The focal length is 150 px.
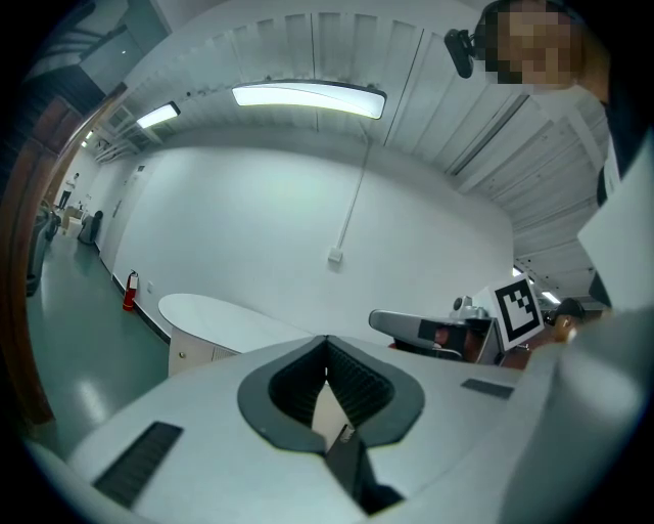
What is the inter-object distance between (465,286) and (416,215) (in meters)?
0.770

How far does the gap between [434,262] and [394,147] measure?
47.25 inches

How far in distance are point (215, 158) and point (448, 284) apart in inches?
105.73

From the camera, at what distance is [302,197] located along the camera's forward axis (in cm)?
121.4

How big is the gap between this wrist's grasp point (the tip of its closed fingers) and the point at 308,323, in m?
1.038

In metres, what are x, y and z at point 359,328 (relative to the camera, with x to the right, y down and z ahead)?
(0.222, 0.475, 1.054)

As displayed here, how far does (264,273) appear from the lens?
1.120 meters

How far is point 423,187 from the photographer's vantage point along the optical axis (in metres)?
1.231

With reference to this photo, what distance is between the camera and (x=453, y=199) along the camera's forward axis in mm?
1218

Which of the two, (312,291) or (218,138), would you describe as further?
(218,138)

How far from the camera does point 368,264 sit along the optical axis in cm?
112.5

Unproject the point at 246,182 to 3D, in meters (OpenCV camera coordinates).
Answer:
(-0.765, -0.747, 1.253)

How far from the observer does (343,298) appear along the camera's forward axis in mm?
1088

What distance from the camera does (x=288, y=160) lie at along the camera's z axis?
1284 millimetres

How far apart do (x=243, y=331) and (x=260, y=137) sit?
1.883 metres

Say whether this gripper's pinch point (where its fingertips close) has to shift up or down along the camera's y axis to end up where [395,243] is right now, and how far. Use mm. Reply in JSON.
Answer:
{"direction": "up", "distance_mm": 205}

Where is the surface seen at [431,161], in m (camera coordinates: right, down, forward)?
(1.068, -1.048, 1.253)

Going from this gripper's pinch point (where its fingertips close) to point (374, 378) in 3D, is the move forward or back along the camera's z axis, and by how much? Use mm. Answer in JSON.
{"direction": "back", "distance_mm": 48}

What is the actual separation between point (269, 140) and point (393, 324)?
6.370 ft

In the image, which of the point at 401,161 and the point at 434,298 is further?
the point at 401,161

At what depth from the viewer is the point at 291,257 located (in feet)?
3.729

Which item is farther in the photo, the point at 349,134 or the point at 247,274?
the point at 349,134

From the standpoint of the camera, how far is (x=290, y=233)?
1.166m

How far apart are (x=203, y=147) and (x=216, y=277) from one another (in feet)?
5.695

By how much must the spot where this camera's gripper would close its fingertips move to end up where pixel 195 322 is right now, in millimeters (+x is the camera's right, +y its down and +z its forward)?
(-608, 221, 434)
